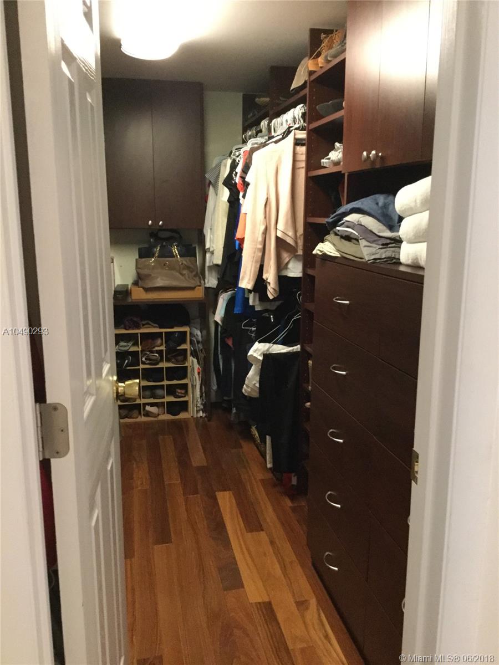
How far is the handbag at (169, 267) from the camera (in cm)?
380.7
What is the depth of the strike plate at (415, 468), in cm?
102.1
